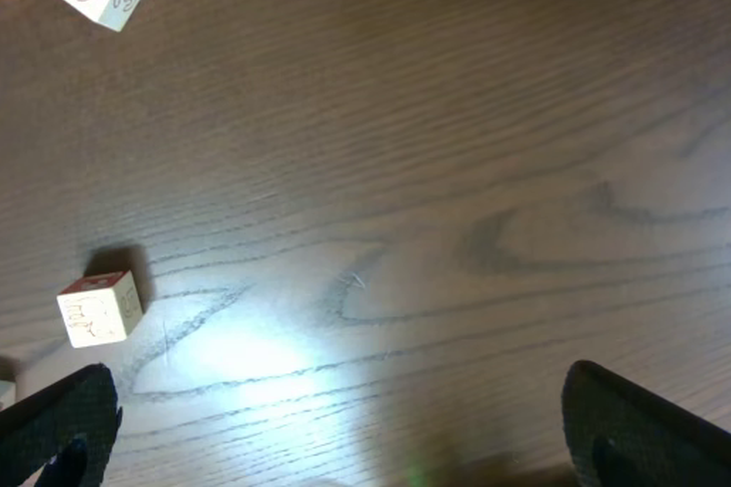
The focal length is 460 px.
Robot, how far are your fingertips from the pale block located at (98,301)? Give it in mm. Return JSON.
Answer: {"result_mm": 186}
